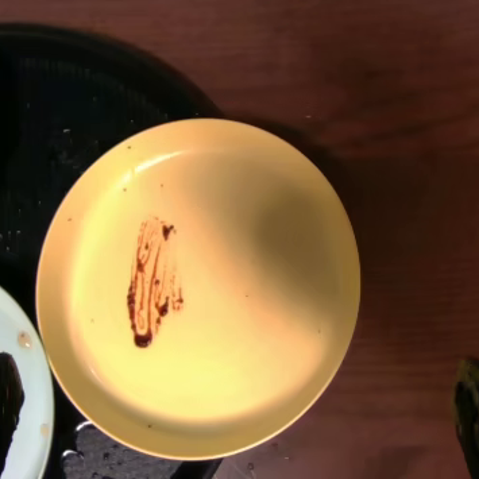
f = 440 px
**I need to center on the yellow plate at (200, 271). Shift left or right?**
left

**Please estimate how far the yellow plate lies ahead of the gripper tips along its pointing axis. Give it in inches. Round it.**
6 inches

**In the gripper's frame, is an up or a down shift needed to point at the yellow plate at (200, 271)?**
down

